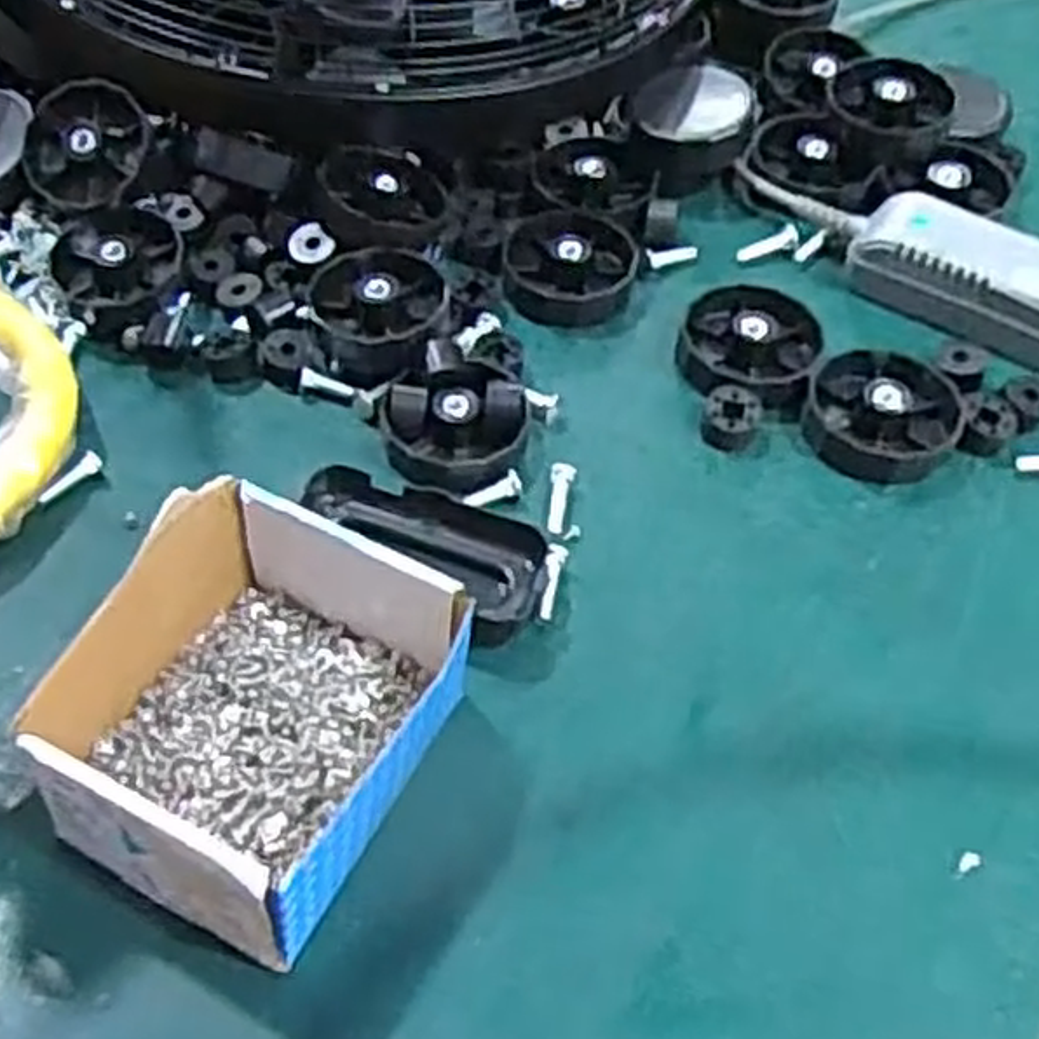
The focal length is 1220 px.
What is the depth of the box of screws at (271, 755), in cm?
44.4
